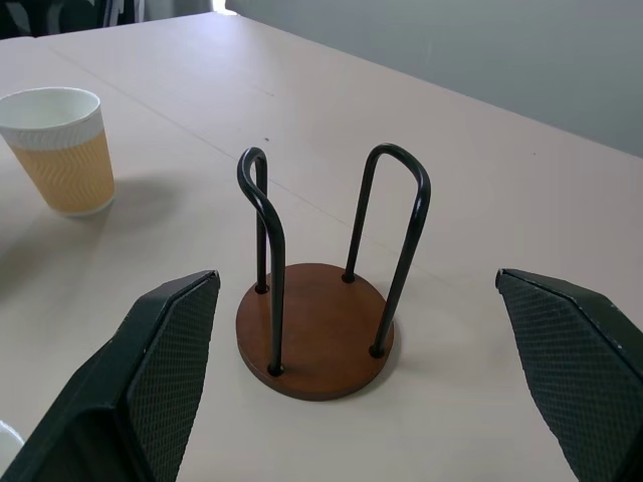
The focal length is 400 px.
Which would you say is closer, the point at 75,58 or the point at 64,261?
the point at 64,261

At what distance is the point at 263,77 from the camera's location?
60.3 cm

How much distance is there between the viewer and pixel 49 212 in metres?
0.331

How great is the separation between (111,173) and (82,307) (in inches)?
5.09

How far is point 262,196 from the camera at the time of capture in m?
0.162

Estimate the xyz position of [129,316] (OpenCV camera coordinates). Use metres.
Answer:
(-0.034, 0.013, 0.072)

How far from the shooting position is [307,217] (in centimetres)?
35.4

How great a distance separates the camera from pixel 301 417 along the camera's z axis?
0.220 metres

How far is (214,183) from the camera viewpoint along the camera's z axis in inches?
15.03

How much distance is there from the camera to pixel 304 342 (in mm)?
247

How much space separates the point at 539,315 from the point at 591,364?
1.8 centimetres

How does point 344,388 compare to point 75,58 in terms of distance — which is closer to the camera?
point 344,388

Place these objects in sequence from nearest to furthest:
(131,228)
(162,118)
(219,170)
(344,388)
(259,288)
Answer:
(344,388), (259,288), (131,228), (219,170), (162,118)

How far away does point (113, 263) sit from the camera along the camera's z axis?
294 millimetres

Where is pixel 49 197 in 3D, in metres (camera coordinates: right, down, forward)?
(-0.216, -0.037, 0.316)

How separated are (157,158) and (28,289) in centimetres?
18.6

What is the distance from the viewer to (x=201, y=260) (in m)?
0.304

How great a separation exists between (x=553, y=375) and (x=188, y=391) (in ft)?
0.242

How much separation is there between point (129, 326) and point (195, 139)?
1.342ft

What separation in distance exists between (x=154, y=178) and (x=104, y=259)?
112 mm

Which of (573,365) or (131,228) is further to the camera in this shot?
(131,228)

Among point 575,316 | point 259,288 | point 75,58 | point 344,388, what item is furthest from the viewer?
point 75,58

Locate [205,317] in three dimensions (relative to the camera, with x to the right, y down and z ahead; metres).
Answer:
(-0.026, 0.018, 0.093)
